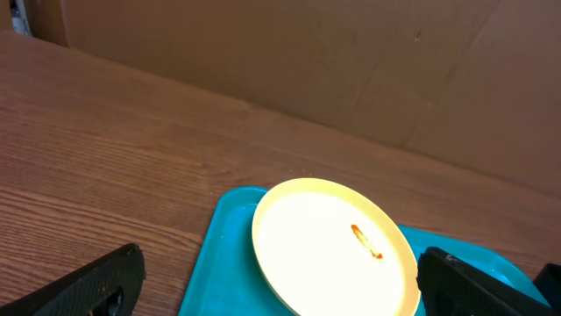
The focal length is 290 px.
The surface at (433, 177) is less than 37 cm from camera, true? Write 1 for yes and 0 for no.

0

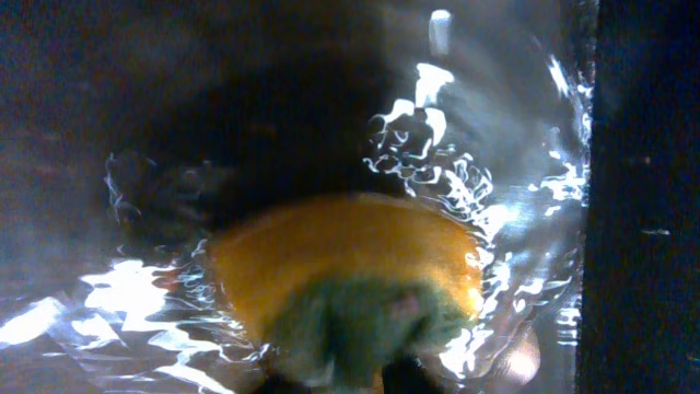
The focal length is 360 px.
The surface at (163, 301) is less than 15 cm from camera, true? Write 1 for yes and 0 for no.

1

